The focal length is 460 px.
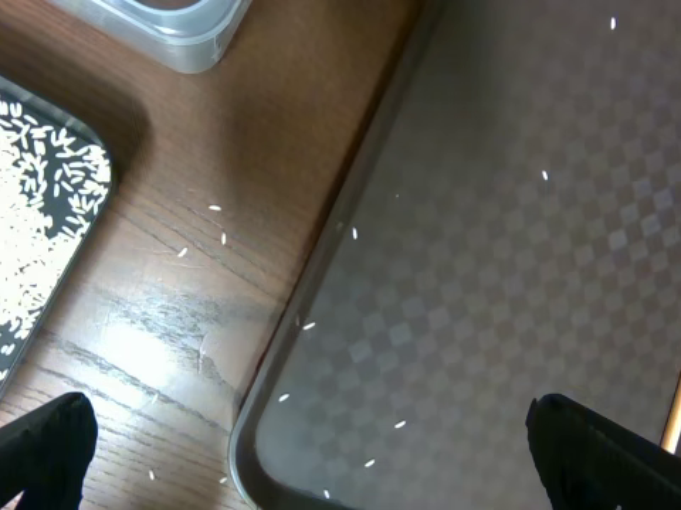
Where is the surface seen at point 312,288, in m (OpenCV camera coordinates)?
(-0.016, 0.018, 0.253)

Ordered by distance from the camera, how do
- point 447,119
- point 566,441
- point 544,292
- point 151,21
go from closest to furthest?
point 566,441 → point 151,21 → point 447,119 → point 544,292

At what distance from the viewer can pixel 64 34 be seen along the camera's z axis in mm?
212

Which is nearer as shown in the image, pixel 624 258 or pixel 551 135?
pixel 551 135

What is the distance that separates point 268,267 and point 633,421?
0.867 feet

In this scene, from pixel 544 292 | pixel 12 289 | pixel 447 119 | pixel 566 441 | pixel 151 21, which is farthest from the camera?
pixel 544 292

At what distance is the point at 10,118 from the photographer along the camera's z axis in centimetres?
20.7

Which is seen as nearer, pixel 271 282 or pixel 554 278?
pixel 271 282

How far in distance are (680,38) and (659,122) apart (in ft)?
0.162

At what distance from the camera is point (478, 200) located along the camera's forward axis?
0.268 metres

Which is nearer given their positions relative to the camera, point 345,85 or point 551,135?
point 345,85

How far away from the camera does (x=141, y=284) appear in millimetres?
234

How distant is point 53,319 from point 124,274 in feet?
0.140

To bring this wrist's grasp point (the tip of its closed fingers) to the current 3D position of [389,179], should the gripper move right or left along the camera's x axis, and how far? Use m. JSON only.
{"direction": "right", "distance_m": 0.033}

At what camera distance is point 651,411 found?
0.317 metres

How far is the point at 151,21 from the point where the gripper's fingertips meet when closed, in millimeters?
136

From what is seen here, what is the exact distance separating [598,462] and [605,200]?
249 mm

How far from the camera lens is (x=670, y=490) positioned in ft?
0.207

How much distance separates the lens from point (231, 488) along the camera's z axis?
26.0 centimetres

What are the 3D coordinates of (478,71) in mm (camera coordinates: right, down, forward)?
(76, -101, 258)

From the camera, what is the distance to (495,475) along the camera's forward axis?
0.297 meters

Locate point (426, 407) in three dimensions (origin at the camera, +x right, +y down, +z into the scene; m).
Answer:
(0.051, 0.091, 0.278)

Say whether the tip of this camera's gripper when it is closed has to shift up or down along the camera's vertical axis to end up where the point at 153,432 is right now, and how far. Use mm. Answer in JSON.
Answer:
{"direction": "down", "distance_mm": 64}

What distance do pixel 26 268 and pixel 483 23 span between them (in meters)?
0.270

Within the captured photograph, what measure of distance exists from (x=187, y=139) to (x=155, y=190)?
3.1cm

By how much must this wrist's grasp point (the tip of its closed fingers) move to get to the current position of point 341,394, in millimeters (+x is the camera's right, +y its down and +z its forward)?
(6, 46, 170)

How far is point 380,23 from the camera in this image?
24.4 cm
